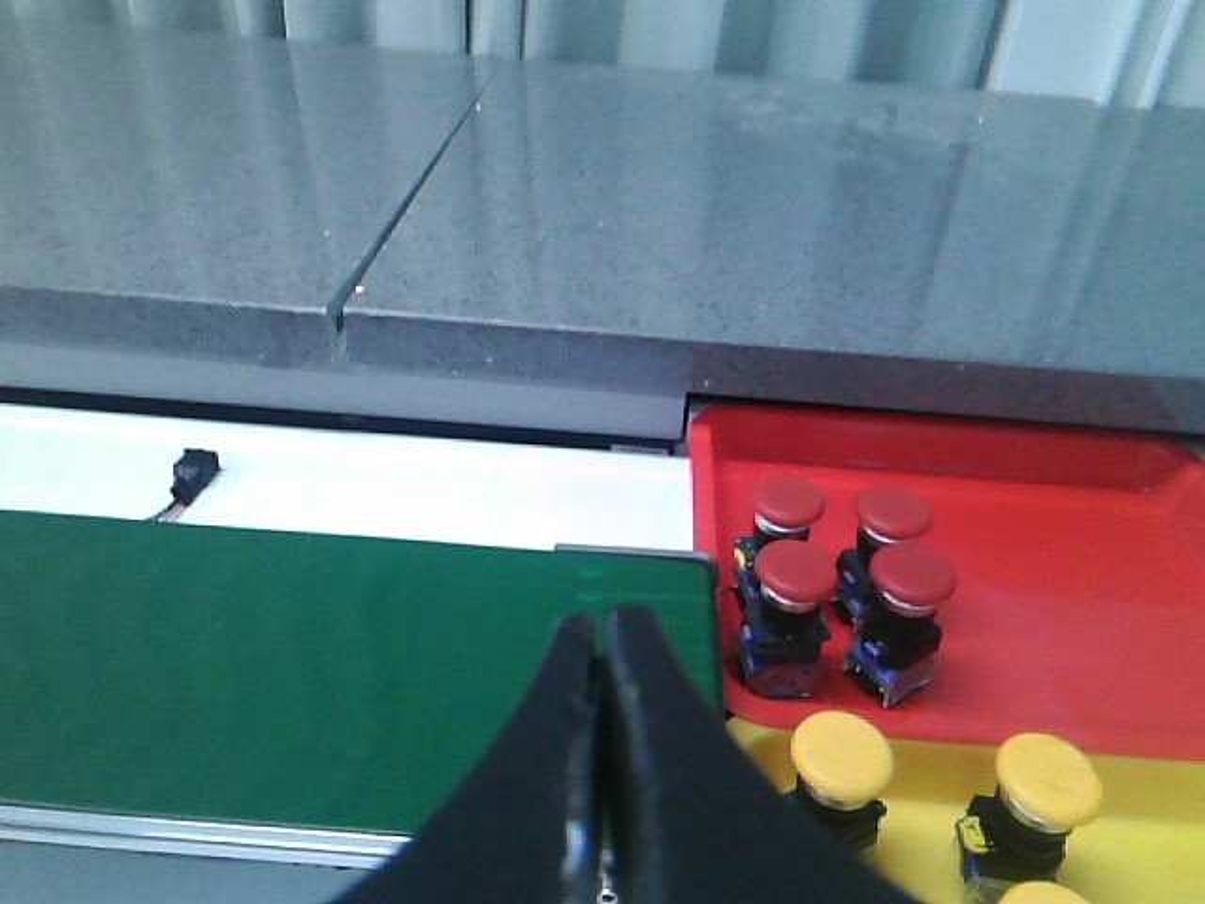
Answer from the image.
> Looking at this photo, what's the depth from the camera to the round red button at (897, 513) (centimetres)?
I'd estimate 46.3 cm.
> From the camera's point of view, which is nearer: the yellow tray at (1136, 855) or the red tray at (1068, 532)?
The yellow tray, it seems.
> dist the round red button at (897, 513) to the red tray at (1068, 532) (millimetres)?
Around 177 mm, point to point.
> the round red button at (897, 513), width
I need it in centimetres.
3.6 cm
